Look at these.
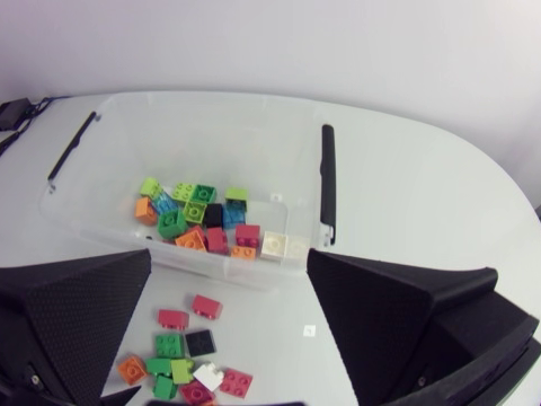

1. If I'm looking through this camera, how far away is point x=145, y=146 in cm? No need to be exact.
33
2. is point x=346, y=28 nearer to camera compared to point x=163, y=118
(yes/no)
No.
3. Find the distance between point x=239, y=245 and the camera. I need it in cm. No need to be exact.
34
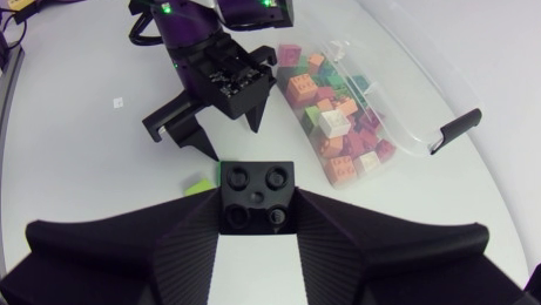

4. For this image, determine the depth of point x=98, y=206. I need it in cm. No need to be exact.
27
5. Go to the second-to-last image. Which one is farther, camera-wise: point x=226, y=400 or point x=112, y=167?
point x=112, y=167
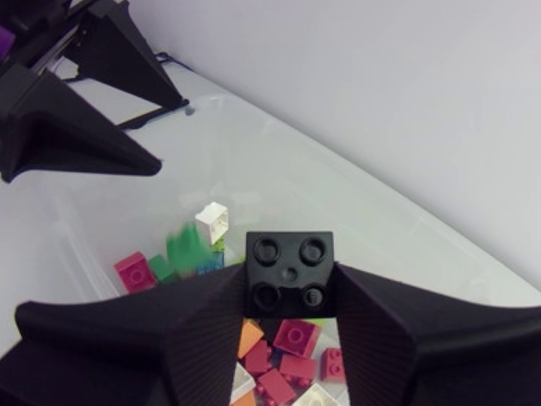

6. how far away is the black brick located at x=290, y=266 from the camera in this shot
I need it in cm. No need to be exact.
10
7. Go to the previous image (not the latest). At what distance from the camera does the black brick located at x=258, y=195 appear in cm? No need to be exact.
11
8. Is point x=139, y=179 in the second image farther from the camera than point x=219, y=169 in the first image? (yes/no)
No.
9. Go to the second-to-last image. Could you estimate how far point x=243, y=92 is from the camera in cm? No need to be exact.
20
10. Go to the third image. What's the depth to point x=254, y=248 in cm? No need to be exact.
11
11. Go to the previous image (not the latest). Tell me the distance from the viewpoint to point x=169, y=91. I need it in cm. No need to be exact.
38
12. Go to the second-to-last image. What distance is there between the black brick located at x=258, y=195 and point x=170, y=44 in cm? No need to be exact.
16
